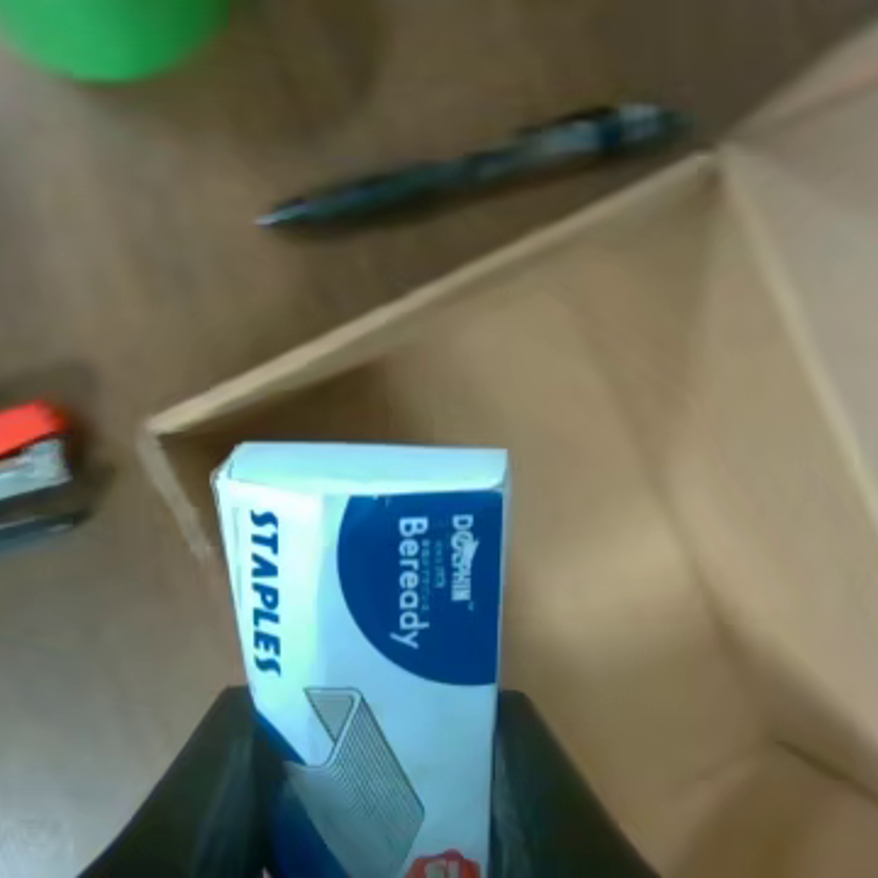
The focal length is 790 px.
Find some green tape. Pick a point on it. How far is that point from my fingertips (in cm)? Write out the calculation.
Where the fingertips would meet: at (376, 726), depth ≈ 9.5 cm
Green tape: at (106, 40), depth ≈ 23.4 cm
Ahead = object depth - fingertip depth = 23.4 - 9.5 = 13.9 cm
Right of the fingertips ≈ -8.1 cm
Down from the fingertips ≈ -15.2 cm
Distance = √(ahead² + right² + down²) = √(13.9² + (-8.1)² + (-15.2)²) = 22.1 cm
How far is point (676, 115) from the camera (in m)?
0.276
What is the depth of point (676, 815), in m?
0.278
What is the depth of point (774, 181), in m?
0.180
